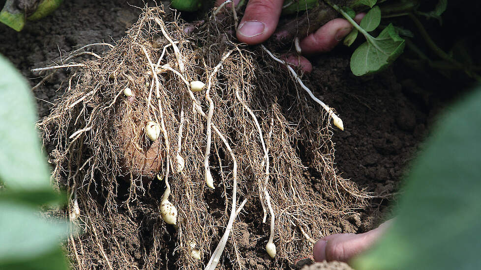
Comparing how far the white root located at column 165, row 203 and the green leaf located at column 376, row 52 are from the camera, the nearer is the white root.
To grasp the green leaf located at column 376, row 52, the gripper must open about 2.6 centimeters.
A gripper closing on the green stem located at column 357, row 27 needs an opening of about 0.3 centimeters.
